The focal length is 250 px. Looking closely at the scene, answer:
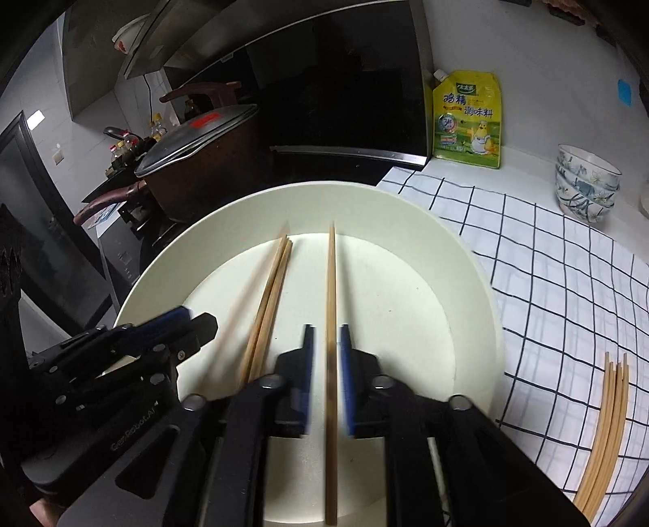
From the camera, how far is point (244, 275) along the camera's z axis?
0.244m

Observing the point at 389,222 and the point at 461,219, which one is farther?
the point at 461,219

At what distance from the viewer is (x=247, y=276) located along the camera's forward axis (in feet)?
0.793

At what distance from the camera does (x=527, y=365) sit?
0.145 metres

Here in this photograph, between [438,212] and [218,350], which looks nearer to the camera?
[218,350]

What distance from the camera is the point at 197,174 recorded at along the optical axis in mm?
233

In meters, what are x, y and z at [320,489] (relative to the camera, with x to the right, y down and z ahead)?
(-0.004, 0.132, 0.111)

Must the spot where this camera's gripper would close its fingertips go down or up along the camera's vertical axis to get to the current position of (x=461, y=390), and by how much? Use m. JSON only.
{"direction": "down", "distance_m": 0.031}

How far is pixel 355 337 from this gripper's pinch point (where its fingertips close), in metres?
0.054

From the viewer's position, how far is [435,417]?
6.3 cm

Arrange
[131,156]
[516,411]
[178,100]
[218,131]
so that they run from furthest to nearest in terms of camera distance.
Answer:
1. [178,100]
2. [131,156]
3. [218,131]
4. [516,411]

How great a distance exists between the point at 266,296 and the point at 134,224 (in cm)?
58.1

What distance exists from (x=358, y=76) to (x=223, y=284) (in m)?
0.387

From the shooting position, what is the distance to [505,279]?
200mm

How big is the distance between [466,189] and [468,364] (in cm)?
25.5

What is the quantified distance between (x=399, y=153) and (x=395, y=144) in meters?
0.017

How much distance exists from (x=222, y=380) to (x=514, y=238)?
1.074ft

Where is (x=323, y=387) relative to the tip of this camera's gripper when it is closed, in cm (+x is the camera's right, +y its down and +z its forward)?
(-0.3, 3.9, 2.8)

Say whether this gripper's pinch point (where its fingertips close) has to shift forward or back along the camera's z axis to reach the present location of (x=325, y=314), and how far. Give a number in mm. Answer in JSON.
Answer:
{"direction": "forward", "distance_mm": 66}

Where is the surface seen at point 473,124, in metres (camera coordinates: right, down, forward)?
(0.249, -0.256, 0.308)

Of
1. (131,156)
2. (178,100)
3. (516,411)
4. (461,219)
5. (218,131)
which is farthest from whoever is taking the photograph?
(178,100)

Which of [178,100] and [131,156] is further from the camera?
[178,100]

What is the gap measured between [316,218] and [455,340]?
169 millimetres

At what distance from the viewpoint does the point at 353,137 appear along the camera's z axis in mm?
424

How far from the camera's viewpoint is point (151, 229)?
1.522 feet

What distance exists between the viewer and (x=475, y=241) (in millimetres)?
236

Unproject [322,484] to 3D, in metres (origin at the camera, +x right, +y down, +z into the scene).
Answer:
(-0.002, 0.129, 0.114)
